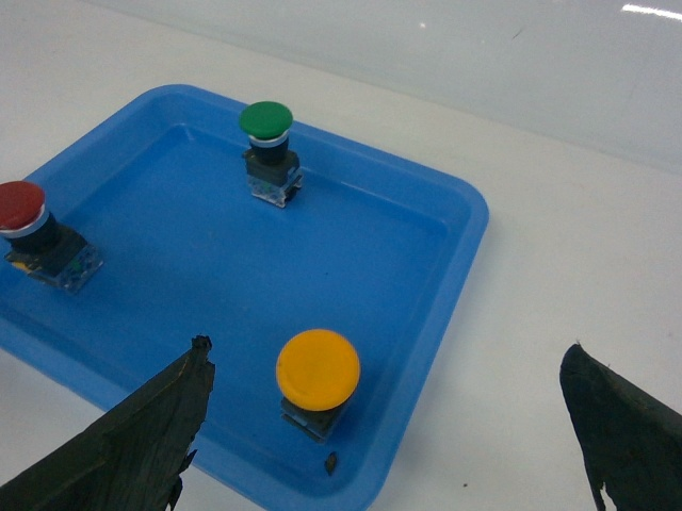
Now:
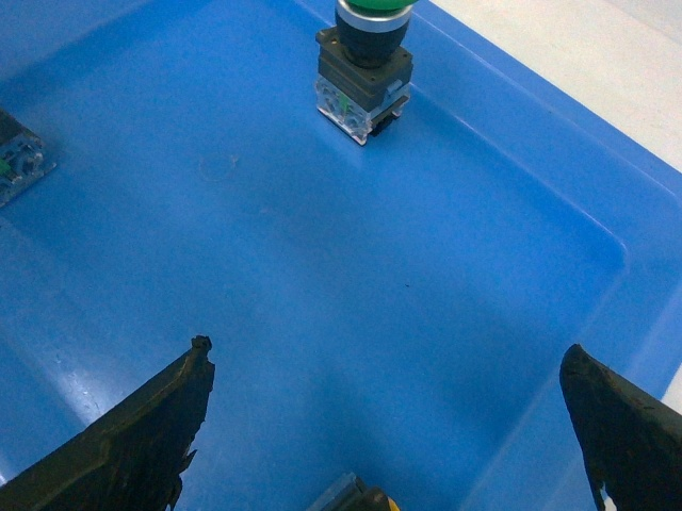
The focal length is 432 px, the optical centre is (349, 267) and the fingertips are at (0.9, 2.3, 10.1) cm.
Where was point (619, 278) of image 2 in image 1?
[446, 240]
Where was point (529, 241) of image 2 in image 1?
[392, 234]
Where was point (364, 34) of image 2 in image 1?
[267, 149]
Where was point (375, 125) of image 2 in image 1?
[287, 194]
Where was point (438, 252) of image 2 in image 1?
[341, 252]
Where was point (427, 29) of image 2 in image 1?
[303, 137]
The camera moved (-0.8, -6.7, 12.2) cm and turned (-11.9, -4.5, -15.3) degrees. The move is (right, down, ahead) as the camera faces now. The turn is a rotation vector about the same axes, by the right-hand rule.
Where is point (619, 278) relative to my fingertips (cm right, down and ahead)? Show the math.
Match in image 1: (446, 240)
Lens distortion: small
Corrected for the turn = (446, 240) rotated by (11.9, 4.5, 15.3) degrees = (502, 180)
Parallax in x = 502 - 619 = -117 px
Pixels from centre = 502 - 349 = 153 px
Depth = (focal length * move right - pixels from centre * move ahead) / parallax = (432 * (-0.8) - 153 * 12.2) / (-117) = (-345.6 - 1866.6) / (-117) = -2212.2 / (-117) = 18.9 cm
Right of the camera = (x - centre x) * depth / focal length = (619 - 349) * 18.9 / 432 = 11.8 cm
Down from the camera = (y - centre y) * depth / focal length = (278 - 267) * 18.9 / 432 = 0.5 cm
From the fingertips = (right, down, depth) - fingertips = (11.8, 0.5, 18.9) - (0.9, 2.3, 10.1) = (10.9, -1.8, 8.8) cm
Would the fingertips close on that exact spot? no
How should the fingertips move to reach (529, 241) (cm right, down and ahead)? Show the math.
Match in image 1: (392, 234)
Lens distortion: small
Corrected for the turn = (392, 234) rotated by (11.9, 4.5, 15.3) degrees = (448, 159)
Parallax in y = 159 - 241 = -82 px
Pixels from centre = 159 - 267 = -108 px
Depth = (focal length * move down - pixels from centre * move ahead) / parallax = (432 * (-6.7) - (-108) * 12.2) / (-82) = (-2894.4 - (-1317.6)) / (-82) = -1576.8 / (-82) = 19.2 cm
Right of the camera = (x - centre x) * depth / focal length = (529 - 349) * 19.2 / 432 = 8.0 cm
Down from the camera = (y - centre y) * depth / focal length = (241 - 267) * 19.2 / 432 = -1.2 cm
From the fingertips = (right, down, depth) - fingertips = (8.0, -1.2, 19.2) - (0.9, 2.3, 10.1) = (7.1, -3.5, 9.1) cm
Would the fingertips close on that exact spot? no
